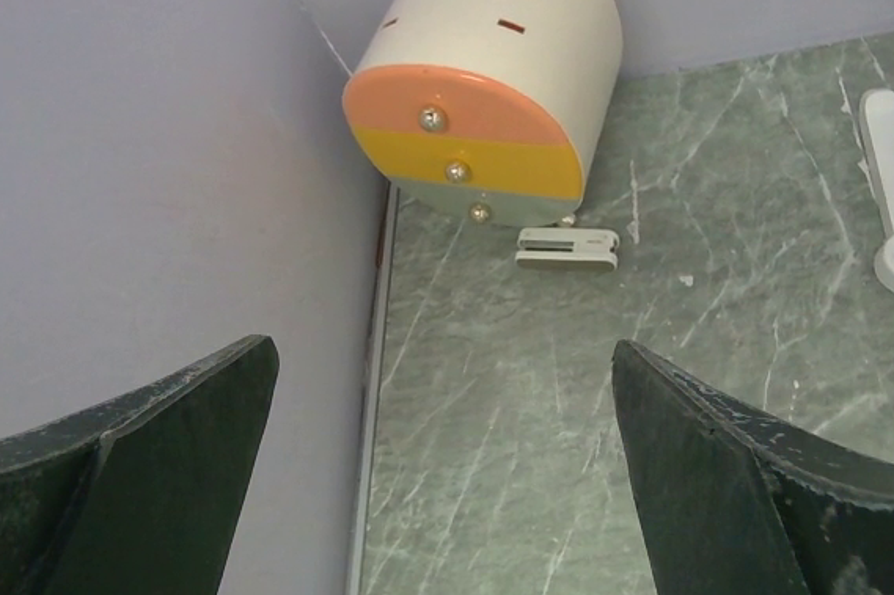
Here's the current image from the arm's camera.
1. How long is the small white clip near 547,247, as best you can tell? Report lengths in m.
I make the small white clip near 547,247 about 0.099 m.
2. Width across the small white clip near 547,247, please. Report lengths in m.
It measures about 0.042 m.
3. Which one is deeper in the image, the small white clip near 547,247 or the round box near 476,98?
The small white clip is more distant.
